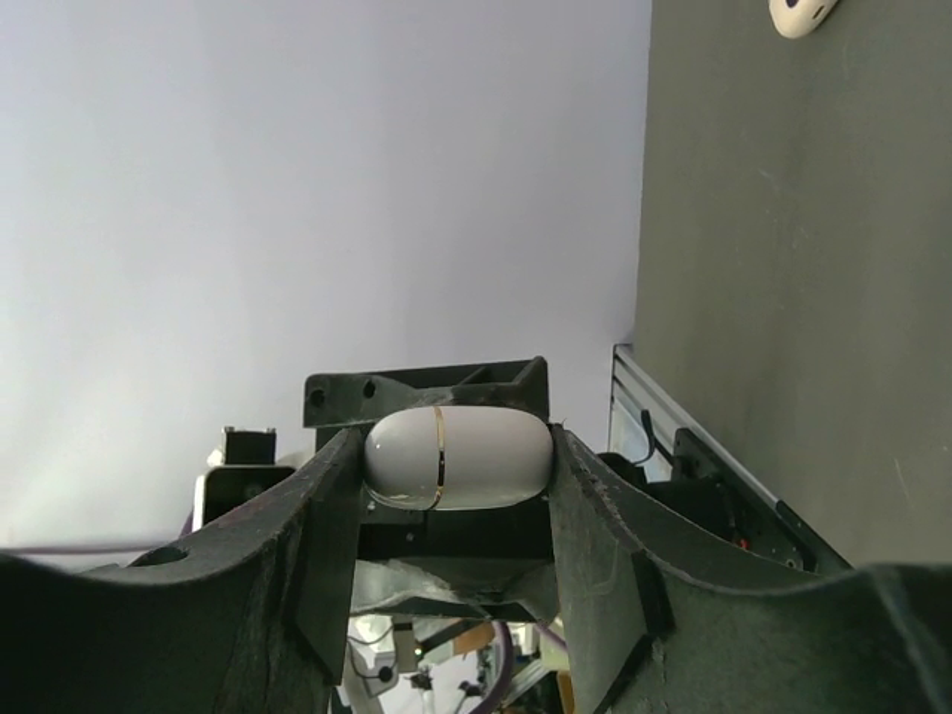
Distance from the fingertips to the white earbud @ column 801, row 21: 33.8 cm.
